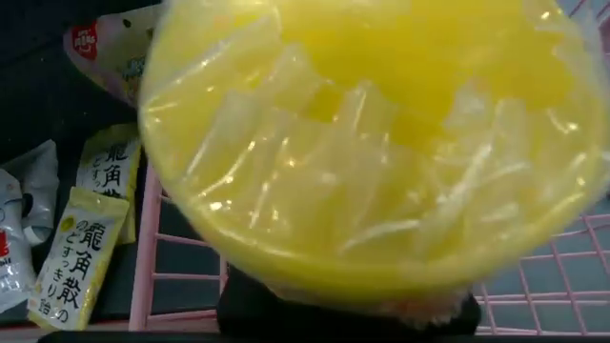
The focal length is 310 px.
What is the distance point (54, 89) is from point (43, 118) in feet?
0.315

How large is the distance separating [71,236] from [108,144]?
14.5 cm

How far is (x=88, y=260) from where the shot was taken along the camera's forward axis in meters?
0.419

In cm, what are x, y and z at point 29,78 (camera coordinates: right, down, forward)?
(-34.3, -11.8, 38.8)

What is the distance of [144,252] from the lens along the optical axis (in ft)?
0.477

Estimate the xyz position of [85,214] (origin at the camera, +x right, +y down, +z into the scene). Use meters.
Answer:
(-0.321, 0.061, 0.457)

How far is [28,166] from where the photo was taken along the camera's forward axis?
521 millimetres

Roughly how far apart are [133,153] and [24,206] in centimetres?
21.2

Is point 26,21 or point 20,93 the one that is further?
point 20,93

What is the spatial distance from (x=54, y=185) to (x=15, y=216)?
7.0 centimetres

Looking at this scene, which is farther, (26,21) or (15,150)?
(15,150)

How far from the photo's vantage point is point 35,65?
0.368 metres

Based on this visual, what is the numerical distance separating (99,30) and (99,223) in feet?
0.881

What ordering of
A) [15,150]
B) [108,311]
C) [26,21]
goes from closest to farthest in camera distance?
[26,21] < [108,311] < [15,150]

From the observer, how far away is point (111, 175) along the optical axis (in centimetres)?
45.9

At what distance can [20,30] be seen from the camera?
0.322 meters

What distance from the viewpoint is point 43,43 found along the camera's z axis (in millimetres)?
337

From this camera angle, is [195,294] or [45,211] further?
[45,211]

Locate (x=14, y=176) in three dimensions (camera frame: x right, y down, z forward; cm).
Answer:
(-47.0, 0.5, 50.6)

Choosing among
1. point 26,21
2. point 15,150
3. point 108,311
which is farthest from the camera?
point 15,150

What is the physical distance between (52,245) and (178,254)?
0.208 m

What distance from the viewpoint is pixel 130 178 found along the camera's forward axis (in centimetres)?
44.8

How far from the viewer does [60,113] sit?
18.15 inches
